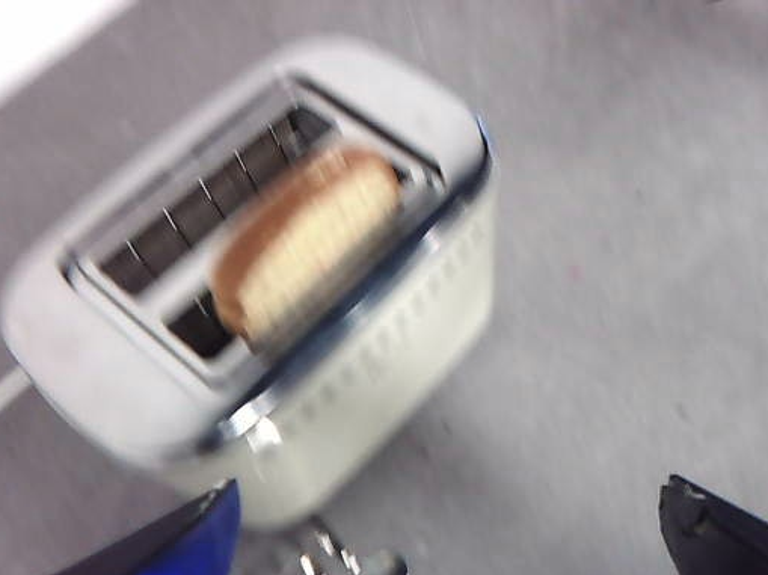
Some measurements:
Measured at the fingertips, my distance to the bread at pixel (308, 242) is 19.8 centimetres.
The distance from the fingertips to the toaster at pixel (139, 388) is 23.0 centimetres.
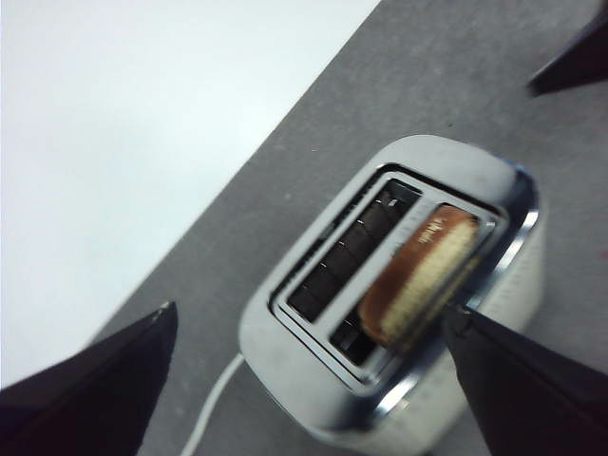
Measured at the fingertips, my distance to the toaster at pixel (495, 191) is 24.4 centimetres.
The distance from the fingertips to the bread at pixel (419, 276) is 16.0 centimetres.
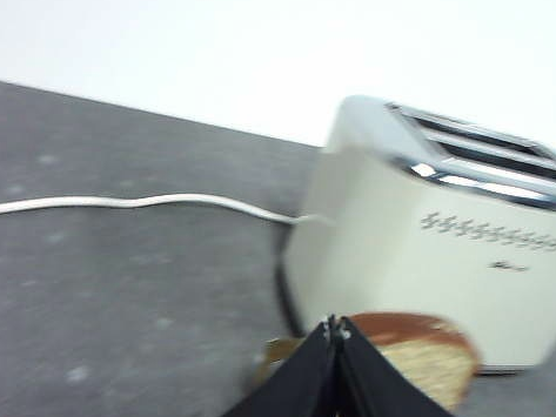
Measured at the fingertips, my distance to the toaster is 25.3 centimetres.
The distance from the fingertips to the bread is 12.3 centimetres.
